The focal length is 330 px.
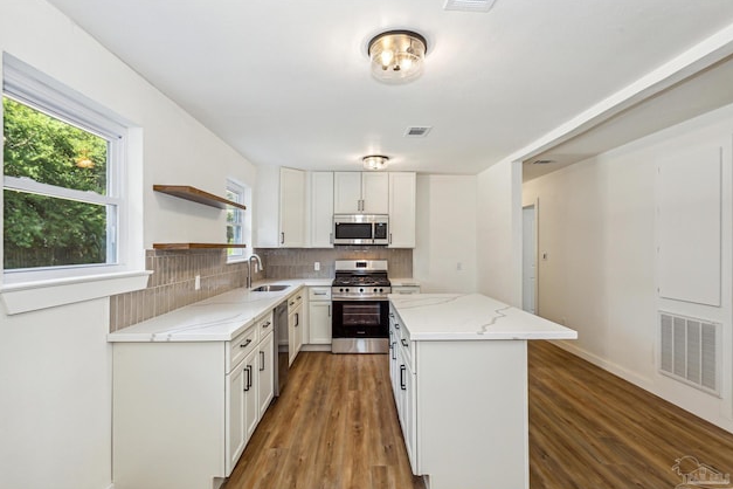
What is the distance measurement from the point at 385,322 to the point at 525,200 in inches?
123

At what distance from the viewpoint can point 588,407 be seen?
272cm

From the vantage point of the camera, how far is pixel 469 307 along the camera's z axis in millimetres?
2414

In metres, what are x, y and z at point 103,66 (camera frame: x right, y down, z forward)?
(-1.34, -0.91, 1.65)

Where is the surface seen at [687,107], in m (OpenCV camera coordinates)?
(2.42, -1.03, 2.47)

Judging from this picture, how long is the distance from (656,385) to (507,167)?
252 centimetres

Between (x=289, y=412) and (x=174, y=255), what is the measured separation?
5.00 feet

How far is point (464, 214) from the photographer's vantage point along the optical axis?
483cm

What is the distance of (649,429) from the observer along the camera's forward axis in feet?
7.89

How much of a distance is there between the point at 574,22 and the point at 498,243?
2864 mm

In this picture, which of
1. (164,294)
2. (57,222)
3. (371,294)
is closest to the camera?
(57,222)

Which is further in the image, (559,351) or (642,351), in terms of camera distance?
(559,351)

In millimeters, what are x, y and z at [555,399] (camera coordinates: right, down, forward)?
(1661, 1358, 2857)

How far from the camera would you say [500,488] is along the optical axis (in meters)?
1.77

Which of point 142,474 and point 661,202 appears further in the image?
point 661,202

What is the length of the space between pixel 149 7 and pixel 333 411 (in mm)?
2776

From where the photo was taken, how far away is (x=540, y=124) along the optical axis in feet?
9.03

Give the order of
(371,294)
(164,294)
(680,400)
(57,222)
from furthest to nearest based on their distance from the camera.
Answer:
(371,294) > (680,400) > (164,294) > (57,222)

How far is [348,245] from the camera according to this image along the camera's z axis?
14.9 feet

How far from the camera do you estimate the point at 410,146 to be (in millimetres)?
3397

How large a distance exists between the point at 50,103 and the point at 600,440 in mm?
3757

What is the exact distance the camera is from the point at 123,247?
1905 mm

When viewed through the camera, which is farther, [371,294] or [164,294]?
[371,294]
